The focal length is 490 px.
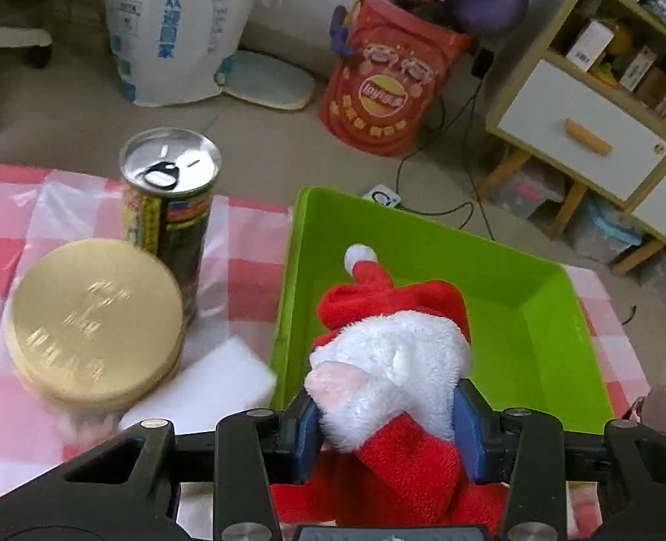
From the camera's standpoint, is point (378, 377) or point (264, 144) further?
point (264, 144)

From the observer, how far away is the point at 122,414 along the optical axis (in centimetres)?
18.1

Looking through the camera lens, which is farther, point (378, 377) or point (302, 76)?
point (302, 76)

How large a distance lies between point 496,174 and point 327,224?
798 mm

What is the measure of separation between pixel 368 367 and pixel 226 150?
0.887 meters

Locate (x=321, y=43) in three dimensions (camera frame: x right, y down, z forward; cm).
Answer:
(-4.1, -59.3, 117.2)

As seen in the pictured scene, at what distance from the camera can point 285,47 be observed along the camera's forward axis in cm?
119.6

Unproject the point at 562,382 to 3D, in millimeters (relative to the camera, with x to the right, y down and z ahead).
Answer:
(188, 93, 361)

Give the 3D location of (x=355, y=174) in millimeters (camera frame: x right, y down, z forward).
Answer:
(45, -204, 1022)

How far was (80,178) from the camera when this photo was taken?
1.202ft

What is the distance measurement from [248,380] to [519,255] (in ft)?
0.915

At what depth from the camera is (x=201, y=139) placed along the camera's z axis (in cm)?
24.9

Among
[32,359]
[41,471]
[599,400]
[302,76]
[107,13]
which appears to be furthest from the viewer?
[302,76]

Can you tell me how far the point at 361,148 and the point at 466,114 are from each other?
0.888 ft

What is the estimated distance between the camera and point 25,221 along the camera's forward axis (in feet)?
1.056

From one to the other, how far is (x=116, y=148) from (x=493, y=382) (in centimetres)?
80.7

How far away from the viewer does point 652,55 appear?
821mm

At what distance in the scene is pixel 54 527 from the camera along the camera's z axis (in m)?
0.055

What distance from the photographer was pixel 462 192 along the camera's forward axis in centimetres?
110.0

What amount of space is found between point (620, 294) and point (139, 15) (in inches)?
50.92

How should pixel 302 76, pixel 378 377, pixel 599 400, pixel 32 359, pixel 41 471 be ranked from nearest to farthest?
pixel 378 377
pixel 32 359
pixel 41 471
pixel 599 400
pixel 302 76

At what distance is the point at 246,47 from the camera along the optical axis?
121.5 centimetres
